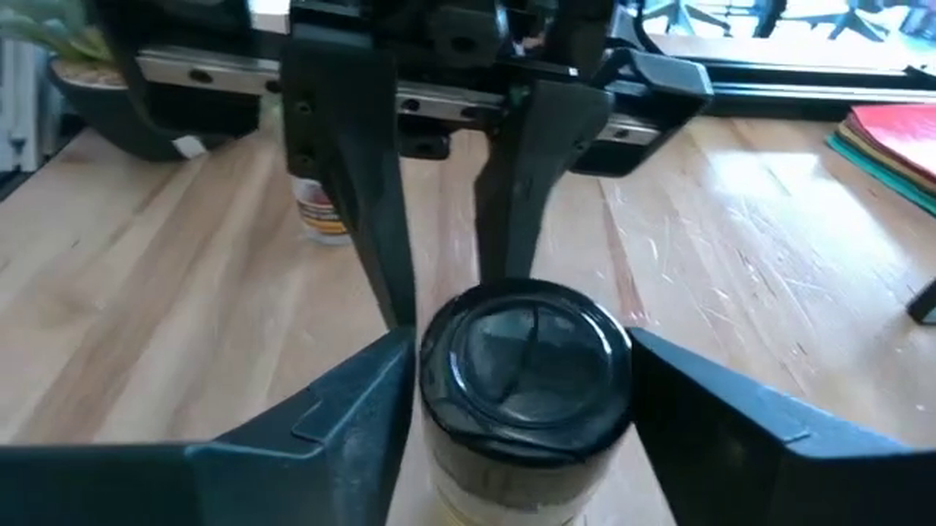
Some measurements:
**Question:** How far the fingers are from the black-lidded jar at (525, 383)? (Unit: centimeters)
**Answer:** 1.9 centimeters

